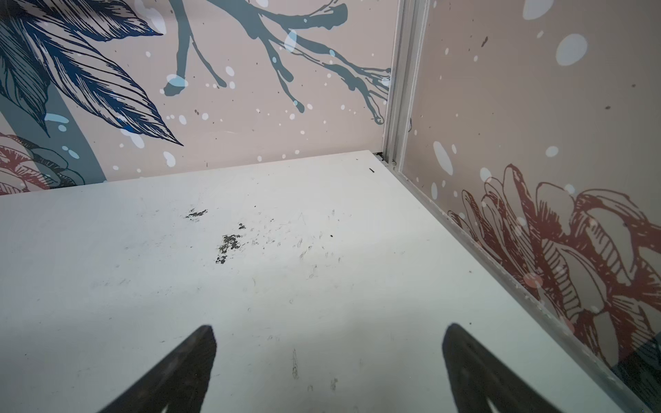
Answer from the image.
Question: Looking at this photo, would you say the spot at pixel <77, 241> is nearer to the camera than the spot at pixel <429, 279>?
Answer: No.

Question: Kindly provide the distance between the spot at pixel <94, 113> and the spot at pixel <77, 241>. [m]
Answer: approx 0.213 m

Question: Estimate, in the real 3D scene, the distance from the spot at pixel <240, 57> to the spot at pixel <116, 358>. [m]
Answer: Around 0.408 m.

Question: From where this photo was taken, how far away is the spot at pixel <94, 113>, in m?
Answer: I'd say 0.382 m.

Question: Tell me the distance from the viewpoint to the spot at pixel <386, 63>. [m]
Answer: Looks like 0.451 m.

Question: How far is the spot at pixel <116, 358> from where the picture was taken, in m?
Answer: Maybe 0.190 m.

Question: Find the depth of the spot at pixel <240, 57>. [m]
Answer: Around 0.395 m.

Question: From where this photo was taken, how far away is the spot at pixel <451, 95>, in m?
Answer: It's roughly 0.353 m from the lens.

